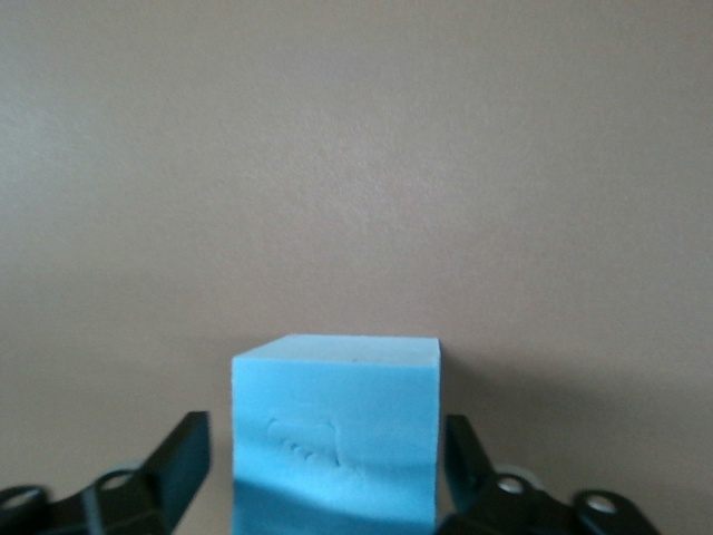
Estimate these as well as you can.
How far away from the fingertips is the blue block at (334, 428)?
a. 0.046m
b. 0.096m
a.
